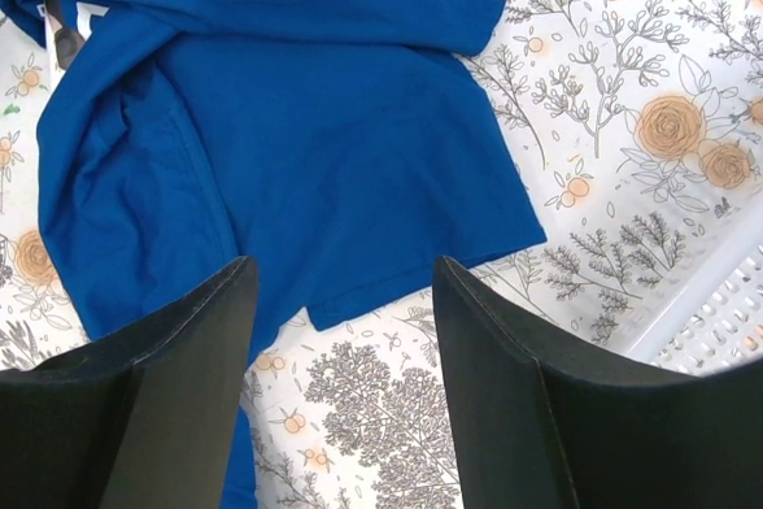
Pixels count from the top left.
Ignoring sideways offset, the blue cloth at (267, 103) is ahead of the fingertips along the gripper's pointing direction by 17.0 centimeters.
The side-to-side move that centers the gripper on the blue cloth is 4.9 centimeters to the left.
